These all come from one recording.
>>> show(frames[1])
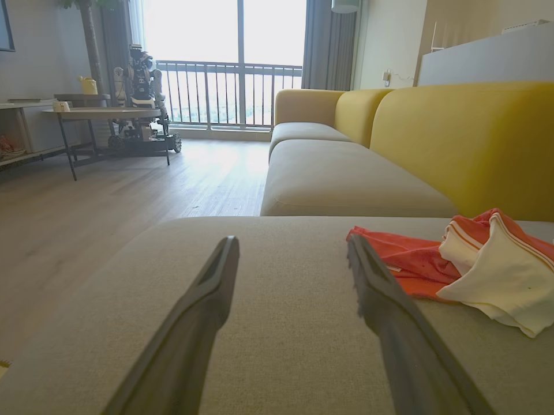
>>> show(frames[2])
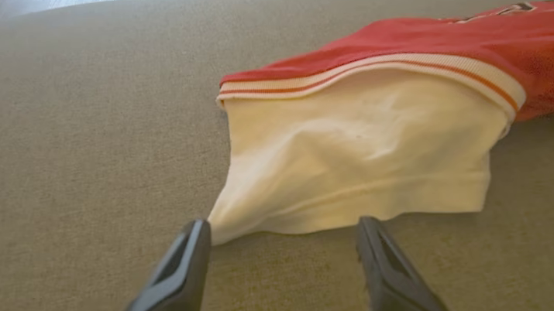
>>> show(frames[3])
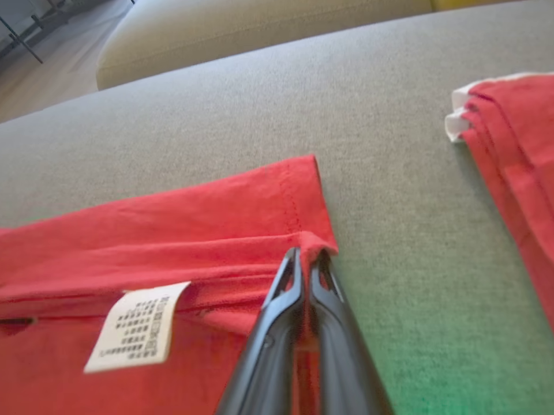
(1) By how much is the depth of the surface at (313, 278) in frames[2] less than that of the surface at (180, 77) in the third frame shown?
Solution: 0.13 m.
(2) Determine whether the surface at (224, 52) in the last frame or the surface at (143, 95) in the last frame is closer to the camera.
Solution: The surface at (143, 95) in the last frame.
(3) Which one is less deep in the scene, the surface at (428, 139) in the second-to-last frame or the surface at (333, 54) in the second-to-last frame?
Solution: The surface at (428, 139) in the second-to-last frame.
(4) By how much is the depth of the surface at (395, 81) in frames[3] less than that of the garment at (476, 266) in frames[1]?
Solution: 0.12 m.
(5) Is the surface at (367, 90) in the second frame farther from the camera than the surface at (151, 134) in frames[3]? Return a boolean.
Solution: False
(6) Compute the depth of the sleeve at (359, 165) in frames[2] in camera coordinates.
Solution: 0.16 m.
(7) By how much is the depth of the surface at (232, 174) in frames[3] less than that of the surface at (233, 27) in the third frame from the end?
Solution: 3.52 m.
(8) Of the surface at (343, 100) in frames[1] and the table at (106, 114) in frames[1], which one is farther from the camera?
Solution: The surface at (343, 100) in frames[1].
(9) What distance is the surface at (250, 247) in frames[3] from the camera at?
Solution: 0.12 m.
